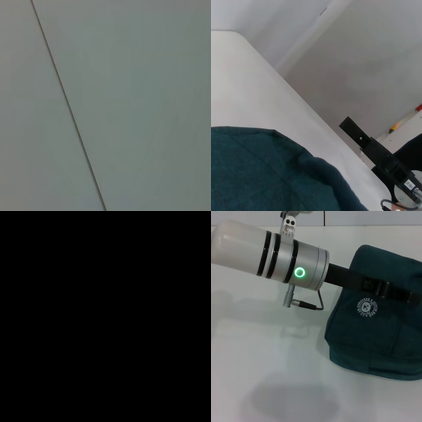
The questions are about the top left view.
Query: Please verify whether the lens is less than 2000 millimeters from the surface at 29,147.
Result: yes
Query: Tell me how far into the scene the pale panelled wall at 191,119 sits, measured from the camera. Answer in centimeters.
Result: Around 58.6 centimeters.
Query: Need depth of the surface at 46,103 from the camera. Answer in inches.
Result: Maybe 27.7 inches.
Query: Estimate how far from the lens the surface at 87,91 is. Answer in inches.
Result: I'd say 26.3 inches.
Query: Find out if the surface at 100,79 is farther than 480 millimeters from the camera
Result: yes
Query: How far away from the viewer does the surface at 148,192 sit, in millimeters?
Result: 607 millimeters from the camera.
